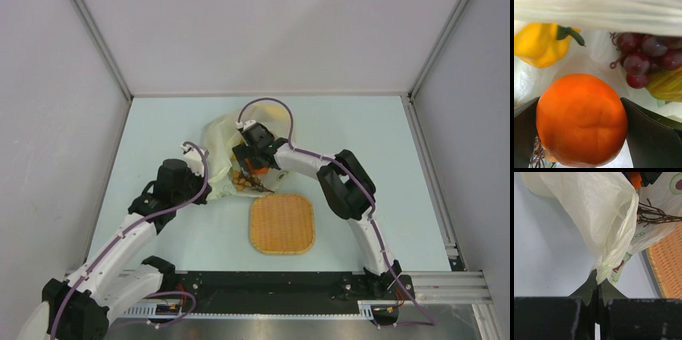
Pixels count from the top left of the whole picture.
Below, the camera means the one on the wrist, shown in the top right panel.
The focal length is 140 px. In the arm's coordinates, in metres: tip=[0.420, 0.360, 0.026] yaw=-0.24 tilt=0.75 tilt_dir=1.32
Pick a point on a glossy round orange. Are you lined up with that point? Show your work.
Glossy round orange: at (581, 119)
Spot straight below the gripper: (578, 100)
Gap right in the image ≈ 0.002 m
Gap up in the image ≈ 0.000 m
Image right, in the arm's axes = (cos(yaw), sin(yaw)) = (cos(-0.24), sin(-0.24)) = (0.971, -0.238)
Image up, in the arm's axes = (-sin(yaw), cos(yaw)) = (0.238, 0.971)
Move = gap right × image right + gap up × image up = 0.002 × (0.971, -0.238) + 0.000 × (0.238, 0.971) = (0.002, 0.000) m
Goal = tip + move = (0.420, 0.360) + (0.002, 0.000) = (0.422, 0.360) m
Length of the move = √(0.002² + 0.000²) = 0.002 m
Lined up (within 0.02 m)? 0.002 < 0.02, so yes
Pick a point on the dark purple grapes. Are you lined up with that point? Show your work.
Dark purple grapes: at (646, 52)
Spot straight below the gripper: (578, 100)
Gap right in the image ≈ 0.055 m
Gap up in the image ≈ 0.046 m
Image right, in the arm's axes = (cos(yaw), sin(yaw)) = (cos(-0.24), sin(-0.24)) = (0.971, -0.238)
Image up, in the arm's axes = (-sin(yaw), cos(yaw)) = (0.238, 0.971)
Move = gap right × image right + gap up × image up = 0.055 × (0.971, -0.238) + 0.046 × (0.238, 0.971) = (0.064, 0.032) m
Goal = tip + move = (0.420, 0.360) + (0.064, 0.032) = (0.484, 0.392) m
Length of the move = √(0.064² + 0.032²) = 0.072 m
Lined up (within 0.02 m)? 0.072 ≥ 0.02, so no
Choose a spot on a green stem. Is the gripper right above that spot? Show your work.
Green stem: at (569, 31)
Spot straight below the gripper: (578, 100)
Gap right in the image ≈ -0.006 m
Gap up in the image ≈ 0.064 m
Image right, in the arm's axes = (cos(yaw), sin(yaw)) = (cos(-0.24), sin(-0.24)) = (0.971, -0.238)
Image up, in the arm's axes = (-sin(yaw), cos(yaw)) = (0.238, 0.971)
Move = gap right × image right + gap up × image up = -0.006 × (0.971, -0.238) + 0.064 × (0.238, 0.971) = (0.009, 0.064) m
Goal = tip + move = (0.420, 0.360) + (0.009, 0.064) = (0.429, 0.424) m
Length of the move = √(0.009² + 0.064²) = 0.065 m
Lined up (within 0.02 m)? 0.065 ≥ 0.02, so no
